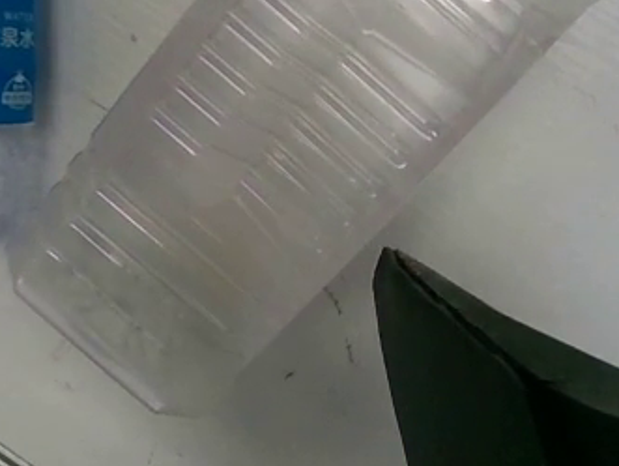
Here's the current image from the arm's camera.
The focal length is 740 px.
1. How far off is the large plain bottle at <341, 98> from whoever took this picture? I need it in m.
approximately 0.189 meters
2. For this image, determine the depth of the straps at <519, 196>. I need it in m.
I can't tell, because I don't see any straps.
